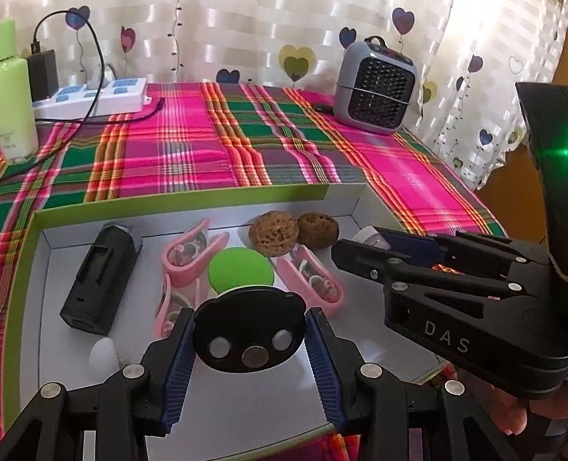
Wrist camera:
> depth of the black lid seen at (249, 336)
(in mm)
The black lid seen at (249, 336) sits about 107 millimeters away.
> Find how much deeper the surface at (442, 37) is than the tray seen at (30, 298) in this image. (in mm)
326 millimeters more distance.
> Compute the depth of the surface at (301, 434) in camera coordinates. (in mm)
117 millimeters or so.
> From the camera, how far is the surface at (34, 141)? (in mm)
Roughly 207 millimeters.
> How far is the surface at (228, 112) from me, looking through this camera? (in mm)
346 millimeters, roughly.
